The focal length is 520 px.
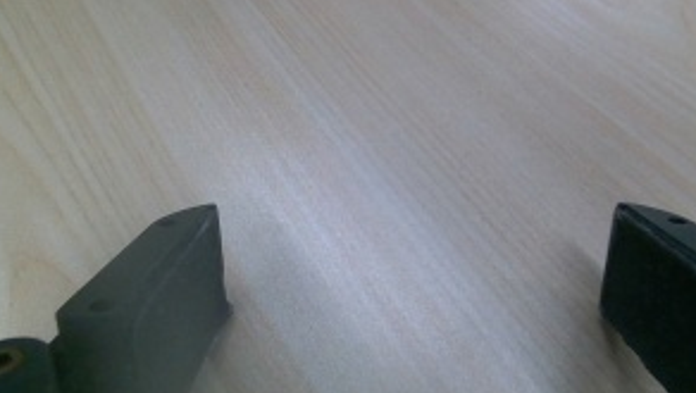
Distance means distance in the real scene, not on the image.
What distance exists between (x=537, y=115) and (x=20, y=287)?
0.393 feet

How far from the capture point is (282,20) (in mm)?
145

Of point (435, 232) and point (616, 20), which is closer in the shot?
point (435, 232)

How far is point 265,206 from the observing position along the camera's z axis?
11.4 centimetres

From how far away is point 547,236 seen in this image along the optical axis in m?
0.107

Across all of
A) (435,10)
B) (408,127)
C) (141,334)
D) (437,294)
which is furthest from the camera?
(435,10)

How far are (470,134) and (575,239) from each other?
0.111ft

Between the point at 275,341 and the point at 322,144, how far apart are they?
47 millimetres

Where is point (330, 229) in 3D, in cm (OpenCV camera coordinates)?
(-0.4, 0.7, 11.0)

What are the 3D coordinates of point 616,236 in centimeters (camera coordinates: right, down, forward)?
(4.2, 0.6, 7.9)

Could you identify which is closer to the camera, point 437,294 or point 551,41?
point 437,294

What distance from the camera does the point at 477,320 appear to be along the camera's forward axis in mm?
99

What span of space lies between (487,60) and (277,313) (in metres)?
0.083

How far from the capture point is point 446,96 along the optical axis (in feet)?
0.419

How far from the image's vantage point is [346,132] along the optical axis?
0.123 m

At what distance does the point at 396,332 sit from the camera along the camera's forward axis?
9.8 centimetres

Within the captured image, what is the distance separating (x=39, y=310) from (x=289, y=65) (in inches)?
3.13

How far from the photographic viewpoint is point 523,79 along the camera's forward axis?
0.425 ft

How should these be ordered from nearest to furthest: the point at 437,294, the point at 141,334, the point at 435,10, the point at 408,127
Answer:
the point at 141,334, the point at 437,294, the point at 408,127, the point at 435,10

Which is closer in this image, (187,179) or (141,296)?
(141,296)

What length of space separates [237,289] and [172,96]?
0.056 metres

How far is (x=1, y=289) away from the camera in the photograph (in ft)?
0.352

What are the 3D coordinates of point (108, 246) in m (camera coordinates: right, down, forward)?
(-0.050, 0.011, 0.111)
